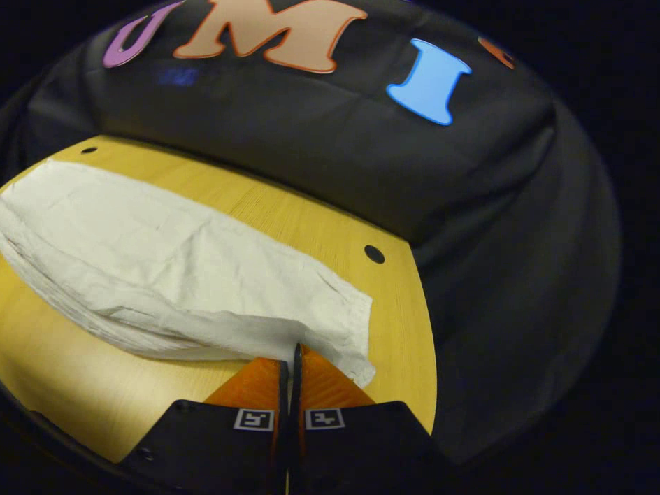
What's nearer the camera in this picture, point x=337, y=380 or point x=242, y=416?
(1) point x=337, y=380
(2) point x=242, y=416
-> 2
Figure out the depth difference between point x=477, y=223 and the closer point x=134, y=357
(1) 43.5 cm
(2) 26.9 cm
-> 1
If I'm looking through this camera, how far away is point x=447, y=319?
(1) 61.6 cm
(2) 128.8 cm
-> 1
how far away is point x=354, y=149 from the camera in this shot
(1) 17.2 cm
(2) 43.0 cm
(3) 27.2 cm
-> 2
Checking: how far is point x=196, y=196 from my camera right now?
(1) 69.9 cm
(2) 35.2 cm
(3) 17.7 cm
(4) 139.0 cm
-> 2
